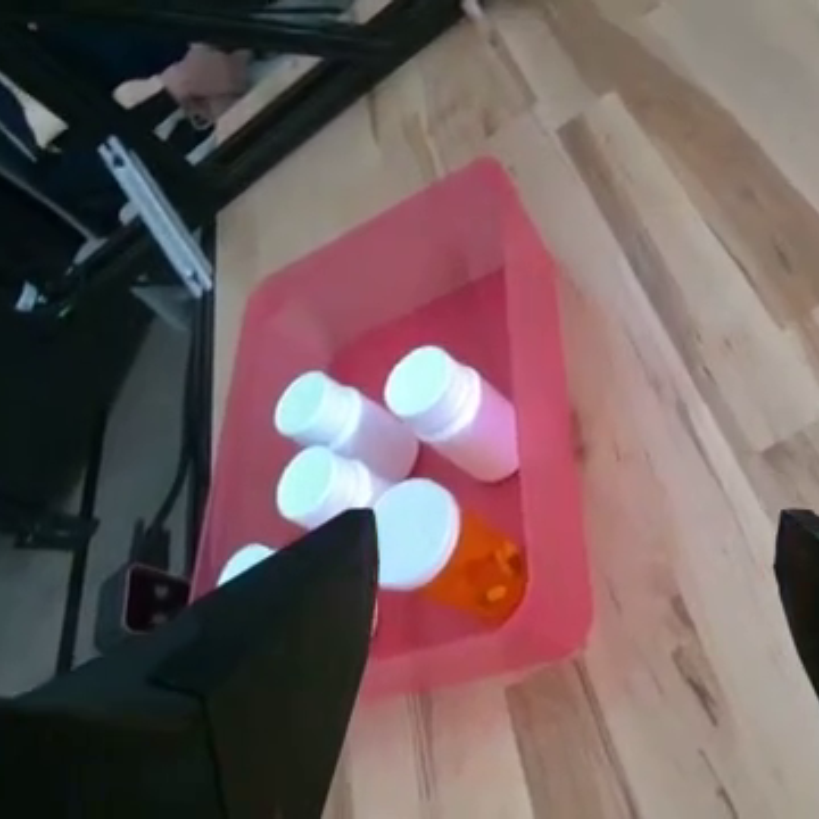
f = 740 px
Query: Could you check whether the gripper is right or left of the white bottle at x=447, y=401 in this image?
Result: right
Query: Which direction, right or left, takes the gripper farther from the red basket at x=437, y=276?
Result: right
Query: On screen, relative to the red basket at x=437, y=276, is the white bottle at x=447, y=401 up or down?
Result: down
